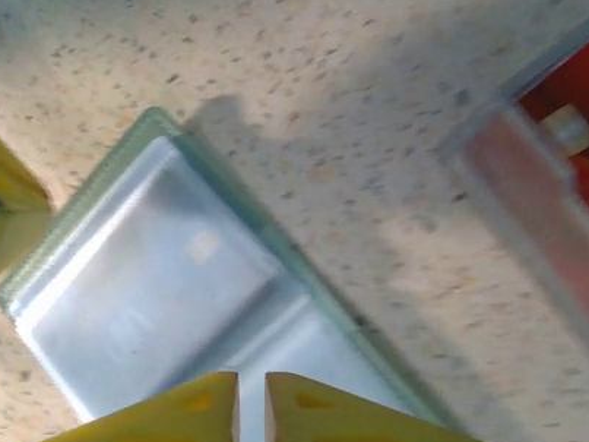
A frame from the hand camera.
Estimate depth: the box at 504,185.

It's about 16.3 cm away.

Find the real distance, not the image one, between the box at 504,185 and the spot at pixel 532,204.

I get 1.1 cm.

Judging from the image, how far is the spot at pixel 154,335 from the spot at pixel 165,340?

It comes to 0.5 cm.

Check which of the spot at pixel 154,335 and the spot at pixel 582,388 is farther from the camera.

the spot at pixel 154,335

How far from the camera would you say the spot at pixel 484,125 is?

Estimated at 17.0 cm.

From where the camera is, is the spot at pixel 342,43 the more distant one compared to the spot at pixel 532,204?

yes

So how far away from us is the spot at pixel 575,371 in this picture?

It's roughly 16.9 cm from the lens.

